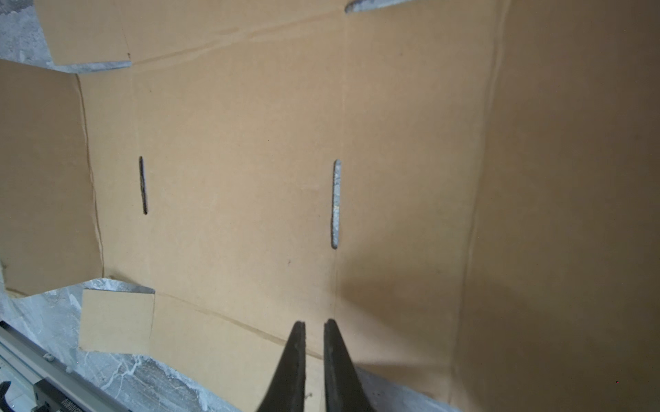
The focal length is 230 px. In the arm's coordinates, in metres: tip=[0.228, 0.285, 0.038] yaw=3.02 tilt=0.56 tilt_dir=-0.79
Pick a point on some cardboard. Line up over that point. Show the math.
Cardboard: at (489, 103)
Going straight down, the gripper lands at: (333, 301)
Offset right in the image ≈ 0.058 m
Offset up in the image ≈ 0.084 m
Image right, in the arm's axes = (cos(yaw), sin(yaw)) = (cos(3.02), sin(3.02)) = (-0.993, 0.121)
Image up, in the arm's axes = (-sin(yaw), cos(yaw)) = (-0.121, -0.993)
Move = offset right × image right + offset up × image up = 0.058 × (-0.993, 0.121) + 0.084 × (-0.121, -0.993) = (-0.068, -0.076) m
New position = tip + move = (0.228, 0.285) + (-0.068, -0.076) = (0.160, 0.209) m
Distance to move = √((-0.068)² + (-0.076)²) = 0.102 m
Lined up before moving (within 0.02 m)? 0.102 ≥ 0.02, so no
